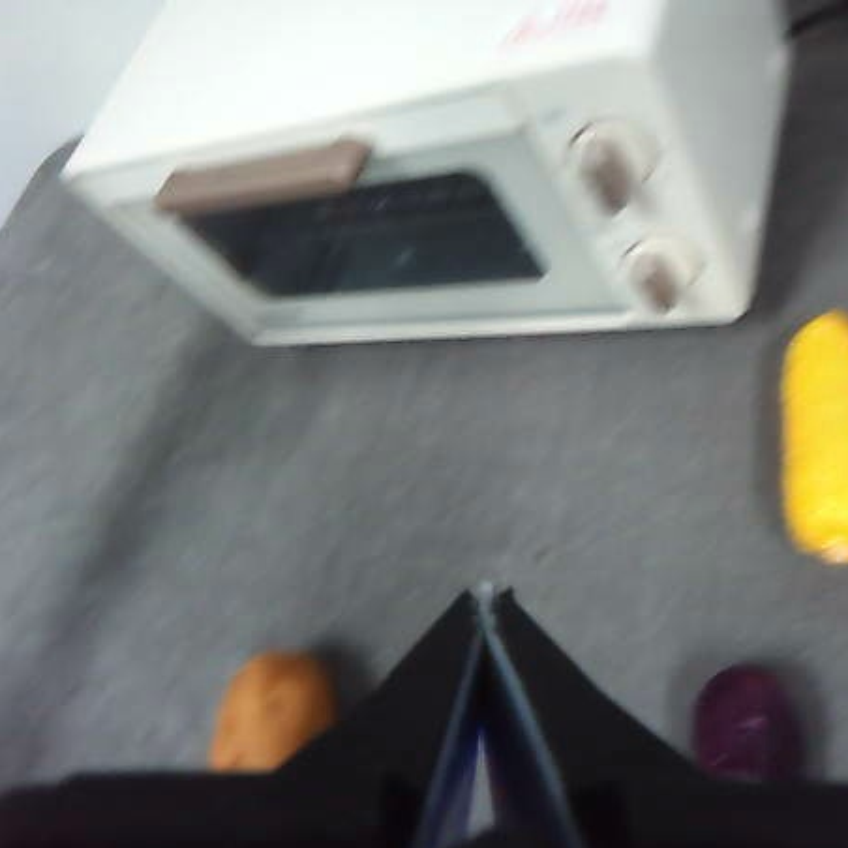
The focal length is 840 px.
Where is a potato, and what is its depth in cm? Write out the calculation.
Location: (272, 708)
Opposite edges: (218, 711), (336, 711)
Size in the image = 336 - 218 = 118 px
True size ~ 6.1 cm
Distance = focal length * true size / size in the image = 840 * 6.1 / 118 = 43.4 cm
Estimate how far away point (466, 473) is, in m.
0.52
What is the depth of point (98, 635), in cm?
58.9
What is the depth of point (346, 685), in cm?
48.2
